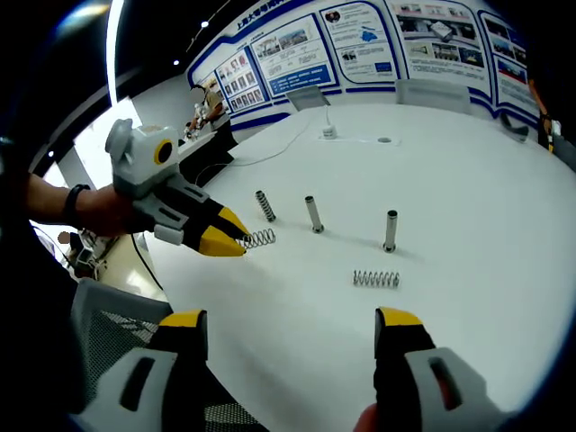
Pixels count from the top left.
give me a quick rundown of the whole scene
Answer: A white table holds a few upright metal posts and some coil springs, one of them fitted over a post. A second gripper with yellow tips reaches in from the left with a spring in its jaws. Display boards with photos and text cover the wall behind.
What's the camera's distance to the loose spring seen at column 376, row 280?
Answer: 0.187 metres
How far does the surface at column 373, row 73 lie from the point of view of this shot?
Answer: 1.431 metres
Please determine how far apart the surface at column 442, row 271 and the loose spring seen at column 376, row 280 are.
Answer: 0.084 metres
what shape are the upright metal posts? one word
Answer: Cylindrical
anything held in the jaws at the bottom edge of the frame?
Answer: No, those jaws are open and look empty.
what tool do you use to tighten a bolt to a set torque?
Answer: A torque wrench
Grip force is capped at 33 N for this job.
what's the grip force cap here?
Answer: 33 N
